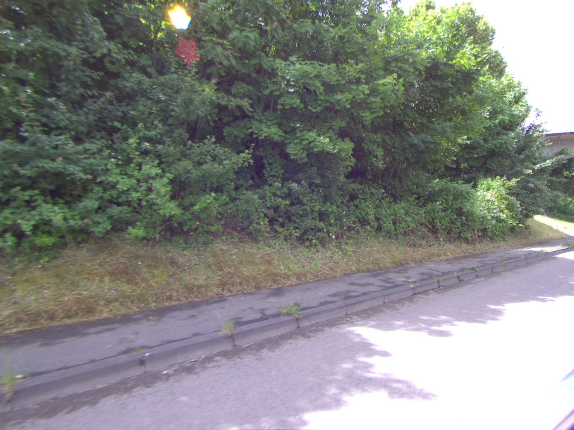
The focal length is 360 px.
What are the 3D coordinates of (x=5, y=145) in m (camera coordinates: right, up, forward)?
(-3.77, 0.90, 4.68)

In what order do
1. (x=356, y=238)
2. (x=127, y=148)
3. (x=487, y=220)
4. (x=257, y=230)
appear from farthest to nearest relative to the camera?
(x=487, y=220) > (x=356, y=238) > (x=257, y=230) > (x=127, y=148)

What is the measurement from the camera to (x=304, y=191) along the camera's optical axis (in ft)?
26.7

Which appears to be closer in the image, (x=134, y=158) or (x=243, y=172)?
(x=134, y=158)

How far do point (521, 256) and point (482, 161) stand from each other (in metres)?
7.34

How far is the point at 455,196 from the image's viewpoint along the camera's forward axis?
40.7 feet

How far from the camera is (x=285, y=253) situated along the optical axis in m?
7.60

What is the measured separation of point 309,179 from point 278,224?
1.35 meters

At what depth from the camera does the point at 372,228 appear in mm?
10174

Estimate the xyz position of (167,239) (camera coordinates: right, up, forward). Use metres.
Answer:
(-2.11, -0.41, 6.22)

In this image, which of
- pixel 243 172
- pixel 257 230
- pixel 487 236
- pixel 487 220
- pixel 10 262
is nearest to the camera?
pixel 10 262

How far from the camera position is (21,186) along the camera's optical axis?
197 inches

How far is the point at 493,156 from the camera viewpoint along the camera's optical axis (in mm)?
16860

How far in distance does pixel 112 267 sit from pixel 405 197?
32.4 ft

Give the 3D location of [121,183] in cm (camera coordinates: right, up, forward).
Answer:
(-241, 44, 513)

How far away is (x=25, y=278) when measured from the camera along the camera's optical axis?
14.9 ft

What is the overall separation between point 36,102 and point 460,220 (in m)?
12.3

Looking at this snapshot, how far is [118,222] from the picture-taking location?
229 inches

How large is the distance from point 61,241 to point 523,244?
1649cm

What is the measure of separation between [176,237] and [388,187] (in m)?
7.93

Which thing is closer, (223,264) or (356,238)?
(223,264)

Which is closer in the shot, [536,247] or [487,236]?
[536,247]

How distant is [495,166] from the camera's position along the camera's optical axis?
17048mm
